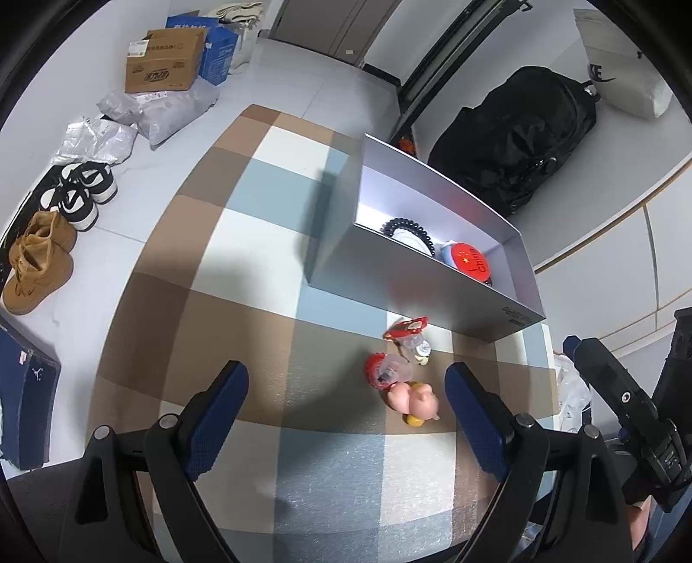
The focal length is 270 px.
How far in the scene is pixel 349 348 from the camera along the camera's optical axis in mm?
161

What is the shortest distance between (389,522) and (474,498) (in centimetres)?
8.3

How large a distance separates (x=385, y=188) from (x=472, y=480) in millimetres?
246

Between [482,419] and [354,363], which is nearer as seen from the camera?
[482,419]

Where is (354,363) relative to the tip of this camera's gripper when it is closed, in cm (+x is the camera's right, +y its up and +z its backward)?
(0.6, -0.6, -2.8)

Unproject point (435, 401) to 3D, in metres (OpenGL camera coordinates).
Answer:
(0.055, -0.065, -0.147)

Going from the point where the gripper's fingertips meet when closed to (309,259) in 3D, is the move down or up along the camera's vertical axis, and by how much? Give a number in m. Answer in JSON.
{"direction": "up", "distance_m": 0.059}

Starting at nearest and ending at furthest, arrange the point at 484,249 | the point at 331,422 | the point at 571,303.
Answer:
the point at 331,422, the point at 484,249, the point at 571,303

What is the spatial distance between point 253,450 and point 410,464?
98 millimetres

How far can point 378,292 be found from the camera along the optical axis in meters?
0.17

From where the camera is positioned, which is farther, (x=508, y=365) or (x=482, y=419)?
(x=508, y=365)

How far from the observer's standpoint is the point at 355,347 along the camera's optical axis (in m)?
0.16

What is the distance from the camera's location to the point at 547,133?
30.4 cm

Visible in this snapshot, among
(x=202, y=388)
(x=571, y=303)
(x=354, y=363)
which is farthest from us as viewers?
(x=571, y=303)

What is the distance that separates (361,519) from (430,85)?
1141 millimetres

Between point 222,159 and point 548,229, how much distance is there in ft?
1.84

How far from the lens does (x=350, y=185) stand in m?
0.15

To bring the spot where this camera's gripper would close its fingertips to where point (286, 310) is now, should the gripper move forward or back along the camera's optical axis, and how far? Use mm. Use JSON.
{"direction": "forward", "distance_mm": 23}

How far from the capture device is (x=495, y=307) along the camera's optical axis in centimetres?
16.6

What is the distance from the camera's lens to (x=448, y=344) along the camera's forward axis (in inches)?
7.83

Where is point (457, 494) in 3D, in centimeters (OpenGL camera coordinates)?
(8.3, -14.7, -14.4)

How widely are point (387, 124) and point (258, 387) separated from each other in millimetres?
1578

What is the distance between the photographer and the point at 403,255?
132 millimetres

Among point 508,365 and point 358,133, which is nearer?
point 508,365

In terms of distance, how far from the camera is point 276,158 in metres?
0.20

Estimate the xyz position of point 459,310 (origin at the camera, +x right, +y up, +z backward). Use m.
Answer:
(0.081, -0.011, -0.176)

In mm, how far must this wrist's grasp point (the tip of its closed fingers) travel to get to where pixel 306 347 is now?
29
